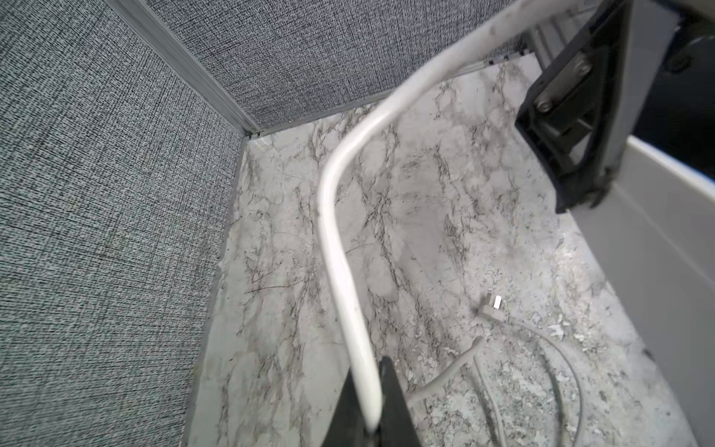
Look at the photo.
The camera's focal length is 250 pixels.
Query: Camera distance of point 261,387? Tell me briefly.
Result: The camera is separated from point 261,387 by 16.6 inches.
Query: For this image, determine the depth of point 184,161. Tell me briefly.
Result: In camera coordinates, point 184,161 has a depth of 20.7 inches.
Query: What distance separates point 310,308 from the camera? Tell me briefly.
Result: From the lens, point 310,308 is about 17.5 inches away.
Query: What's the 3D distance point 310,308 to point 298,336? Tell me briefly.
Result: A string stretched from point 310,308 to point 298,336 would measure 1.8 inches.
